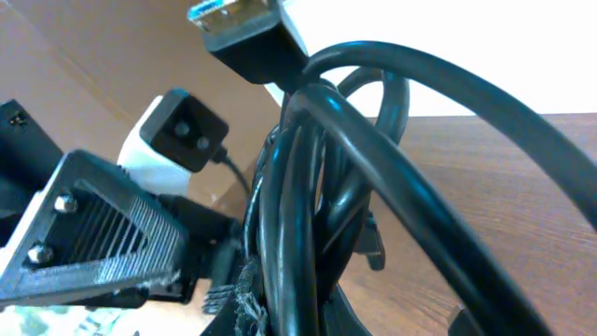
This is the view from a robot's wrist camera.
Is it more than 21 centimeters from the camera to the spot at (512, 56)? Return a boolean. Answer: true
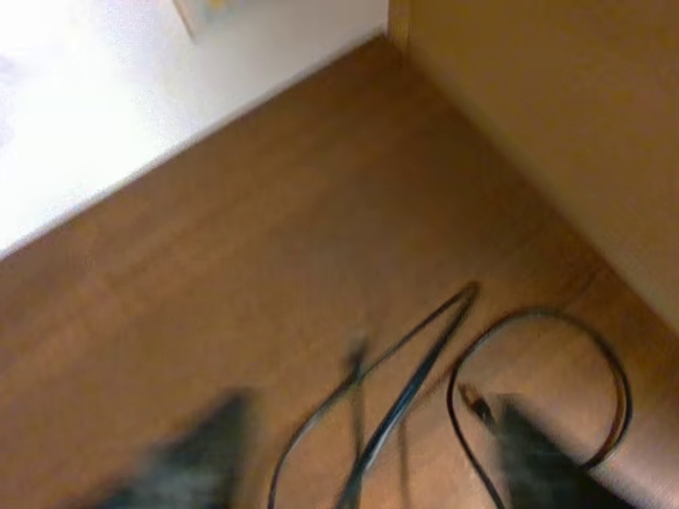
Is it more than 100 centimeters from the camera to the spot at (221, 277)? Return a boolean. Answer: false
